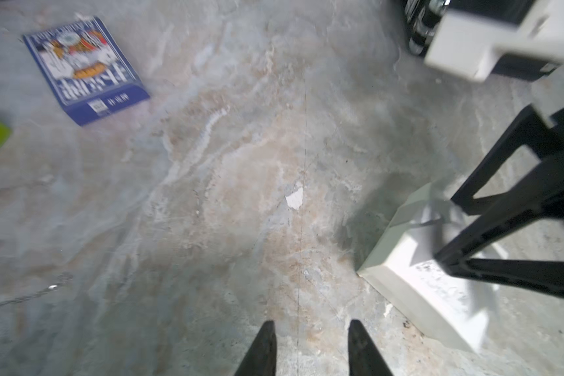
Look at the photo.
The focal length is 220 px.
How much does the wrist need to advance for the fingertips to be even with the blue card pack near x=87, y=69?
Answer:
That'd be 0.150 m.
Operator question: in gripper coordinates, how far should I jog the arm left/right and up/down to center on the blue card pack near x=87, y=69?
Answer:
To line the gripper up with the blue card pack near x=87, y=69 in its own frame, it should move 0.187 m to the left and 0.097 m up.
